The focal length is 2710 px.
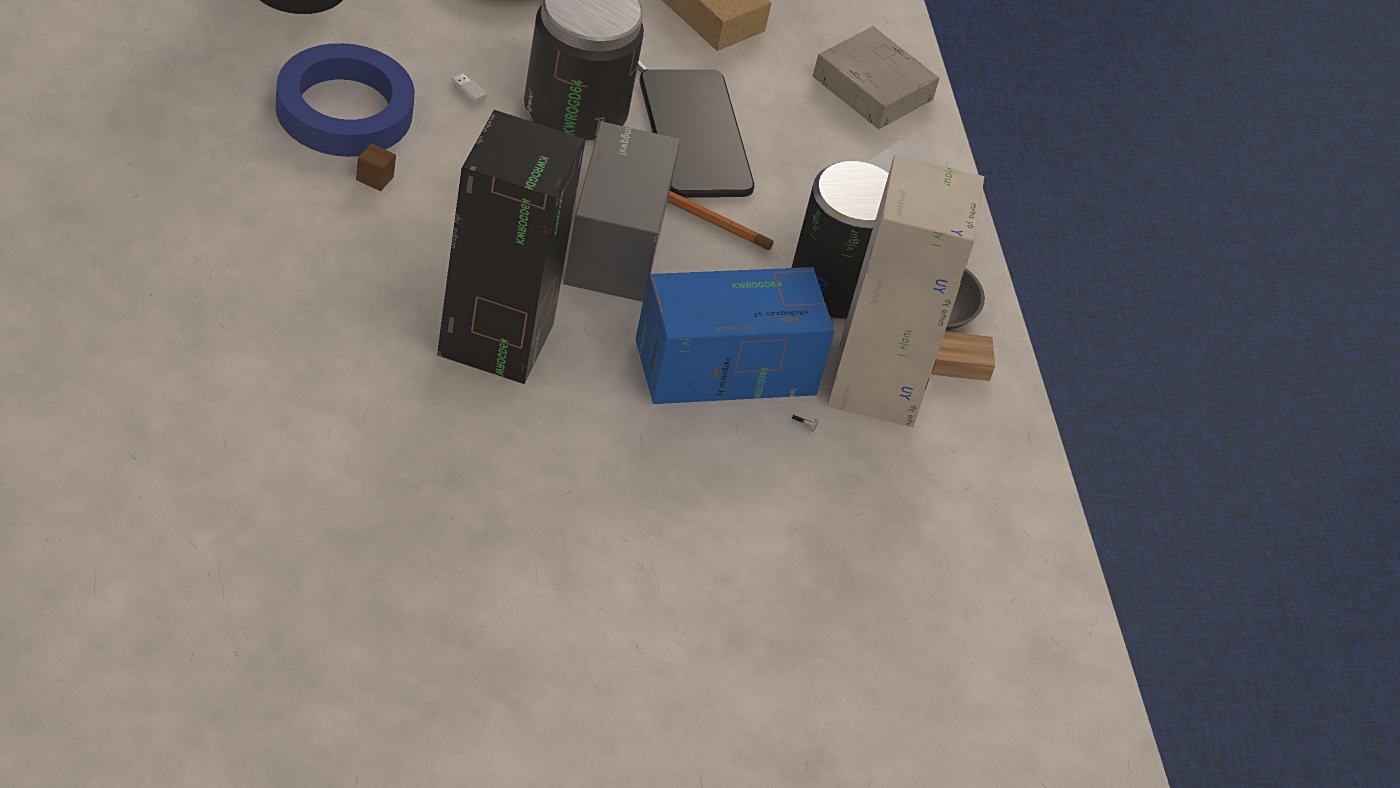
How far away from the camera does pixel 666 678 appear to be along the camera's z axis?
188.8 centimetres

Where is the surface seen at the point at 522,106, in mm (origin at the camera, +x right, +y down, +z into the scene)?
(-149, -241, 2268)

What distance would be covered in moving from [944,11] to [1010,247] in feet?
1.55

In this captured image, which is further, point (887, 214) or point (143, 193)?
point (143, 193)

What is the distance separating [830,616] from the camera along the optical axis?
1.95m

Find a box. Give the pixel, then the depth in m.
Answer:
(621,211), 2.089 m

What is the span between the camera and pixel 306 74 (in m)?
2.22

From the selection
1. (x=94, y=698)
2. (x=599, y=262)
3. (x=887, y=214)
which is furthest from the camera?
(x=599, y=262)

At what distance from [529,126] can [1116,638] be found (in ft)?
1.86

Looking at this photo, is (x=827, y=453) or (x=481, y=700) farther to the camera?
(x=827, y=453)

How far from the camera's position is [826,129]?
2.31m

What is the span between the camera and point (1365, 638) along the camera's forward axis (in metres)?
3.16

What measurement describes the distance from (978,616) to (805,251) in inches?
13.24

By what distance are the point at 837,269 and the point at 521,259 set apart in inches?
11.01

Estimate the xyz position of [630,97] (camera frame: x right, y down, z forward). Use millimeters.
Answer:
(-58, -246, 2248)

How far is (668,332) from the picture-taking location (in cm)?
201.3

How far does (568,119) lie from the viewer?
2226 millimetres

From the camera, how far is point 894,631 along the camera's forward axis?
1.95 meters
